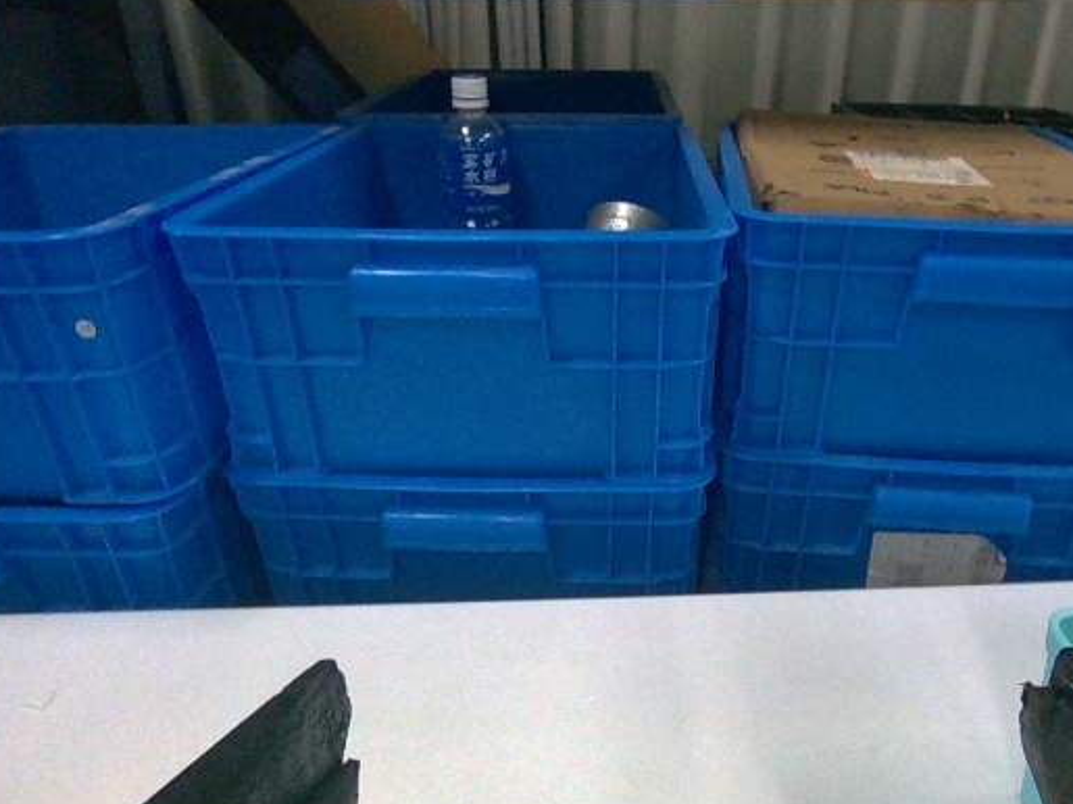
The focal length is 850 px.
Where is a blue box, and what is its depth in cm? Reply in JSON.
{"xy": [390, 344], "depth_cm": 48.4}
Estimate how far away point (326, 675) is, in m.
0.098
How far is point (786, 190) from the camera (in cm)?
51.4
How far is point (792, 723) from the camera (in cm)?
42.8
